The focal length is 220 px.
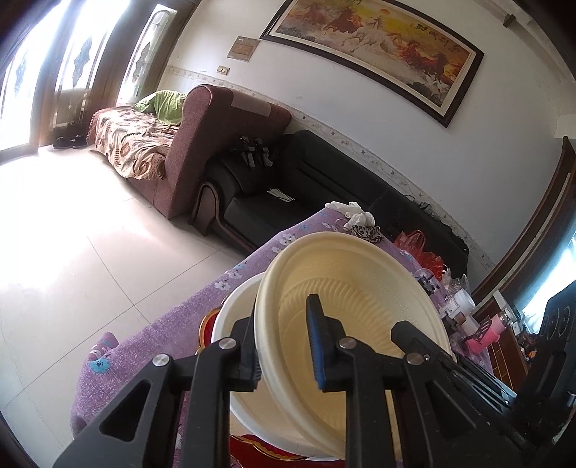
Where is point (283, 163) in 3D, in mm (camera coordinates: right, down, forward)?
(-30, -588, 1597)

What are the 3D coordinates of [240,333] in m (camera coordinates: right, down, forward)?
(-0.021, 0.040, 0.090)

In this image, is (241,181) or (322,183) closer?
(241,181)

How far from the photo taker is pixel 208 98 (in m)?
0.90

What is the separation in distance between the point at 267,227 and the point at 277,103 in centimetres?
130.7

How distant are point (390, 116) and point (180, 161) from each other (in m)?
1.58

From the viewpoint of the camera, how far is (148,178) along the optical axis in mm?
1206

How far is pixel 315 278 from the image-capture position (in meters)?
0.15

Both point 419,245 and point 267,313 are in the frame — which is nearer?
point 267,313

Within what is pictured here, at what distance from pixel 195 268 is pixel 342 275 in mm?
1216

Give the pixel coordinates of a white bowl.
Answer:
(234, 310)

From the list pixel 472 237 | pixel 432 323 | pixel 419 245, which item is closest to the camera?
pixel 432 323

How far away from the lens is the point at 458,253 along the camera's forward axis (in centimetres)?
136.2

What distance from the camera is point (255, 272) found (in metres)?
0.33

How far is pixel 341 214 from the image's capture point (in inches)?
28.12

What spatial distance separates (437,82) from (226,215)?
6.454 feet

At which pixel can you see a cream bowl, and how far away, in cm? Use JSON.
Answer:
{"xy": [360, 284], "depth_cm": 16.1}

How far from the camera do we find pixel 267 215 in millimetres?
1262

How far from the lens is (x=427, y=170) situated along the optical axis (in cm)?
148.1
